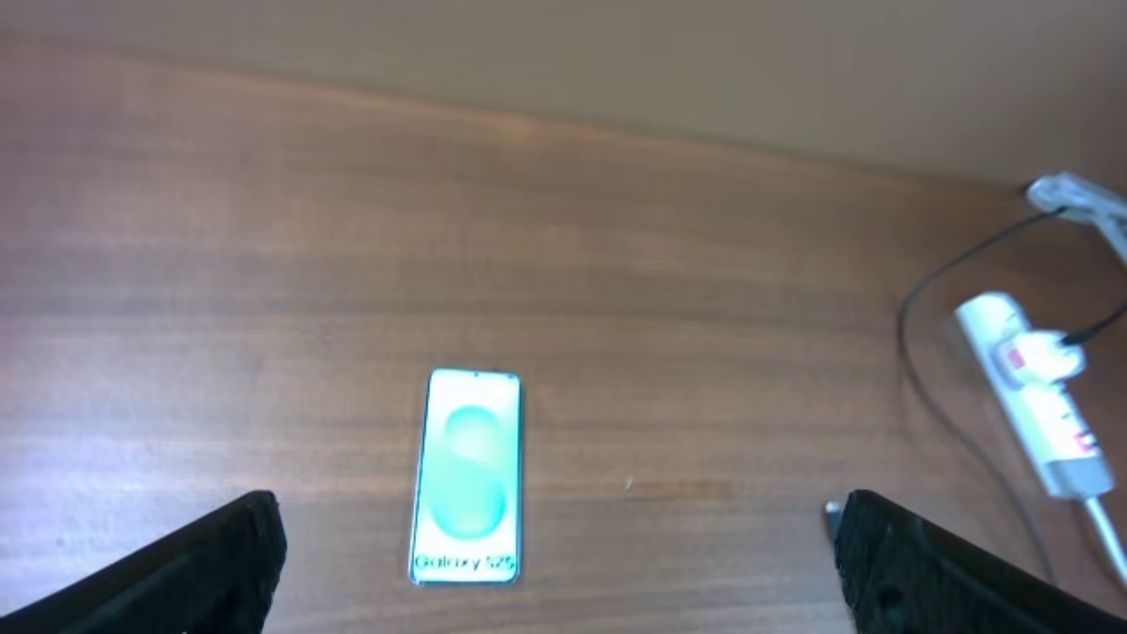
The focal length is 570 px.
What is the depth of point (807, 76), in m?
0.57
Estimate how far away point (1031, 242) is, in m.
0.70
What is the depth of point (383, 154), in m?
0.51
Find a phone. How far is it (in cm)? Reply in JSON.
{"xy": [467, 492], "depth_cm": 38.6}
